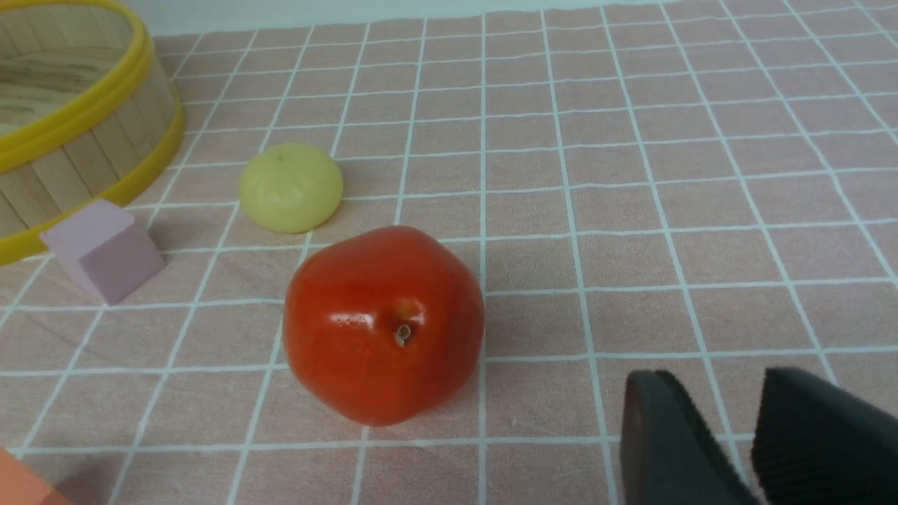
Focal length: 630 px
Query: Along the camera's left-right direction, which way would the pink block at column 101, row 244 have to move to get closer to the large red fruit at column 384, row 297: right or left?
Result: Right.
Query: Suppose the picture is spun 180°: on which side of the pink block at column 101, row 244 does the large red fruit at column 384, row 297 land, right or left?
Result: Left.
